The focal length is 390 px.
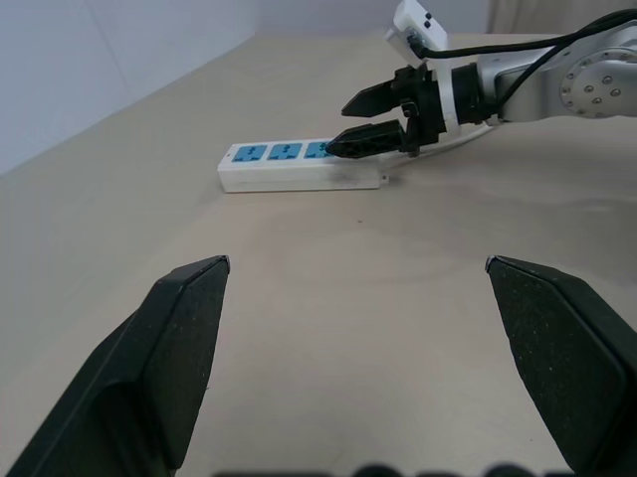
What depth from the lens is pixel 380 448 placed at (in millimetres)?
213

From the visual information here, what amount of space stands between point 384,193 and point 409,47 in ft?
0.44

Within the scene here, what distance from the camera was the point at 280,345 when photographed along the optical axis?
0.27 metres

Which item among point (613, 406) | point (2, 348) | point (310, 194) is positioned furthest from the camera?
point (310, 194)

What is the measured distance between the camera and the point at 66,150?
584 mm

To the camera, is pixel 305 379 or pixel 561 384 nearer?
pixel 561 384

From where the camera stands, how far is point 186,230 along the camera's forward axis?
0.39 m

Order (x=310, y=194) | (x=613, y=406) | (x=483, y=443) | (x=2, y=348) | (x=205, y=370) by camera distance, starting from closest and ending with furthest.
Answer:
(x=613, y=406) < (x=205, y=370) < (x=483, y=443) < (x=2, y=348) < (x=310, y=194)

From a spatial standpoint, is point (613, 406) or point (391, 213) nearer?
point (613, 406)

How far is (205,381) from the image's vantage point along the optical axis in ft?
0.28

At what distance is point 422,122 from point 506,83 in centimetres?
7.2

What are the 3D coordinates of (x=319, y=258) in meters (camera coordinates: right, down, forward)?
(0.000, 0.016, 0.334)

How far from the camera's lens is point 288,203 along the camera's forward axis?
40.1cm

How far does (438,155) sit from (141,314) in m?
0.40

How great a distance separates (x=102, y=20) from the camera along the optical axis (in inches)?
24.13

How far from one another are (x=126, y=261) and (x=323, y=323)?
0.662ft

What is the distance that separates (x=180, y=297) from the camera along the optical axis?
0.07m

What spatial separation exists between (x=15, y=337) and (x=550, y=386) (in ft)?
1.23

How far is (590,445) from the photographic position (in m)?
0.07

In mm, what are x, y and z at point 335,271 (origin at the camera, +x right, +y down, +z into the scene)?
(13, 25, 319)

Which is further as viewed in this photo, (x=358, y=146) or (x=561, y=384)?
(x=358, y=146)

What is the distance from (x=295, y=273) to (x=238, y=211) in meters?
0.12

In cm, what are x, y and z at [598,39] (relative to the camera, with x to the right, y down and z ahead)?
(19.9, -14.5, 27.8)
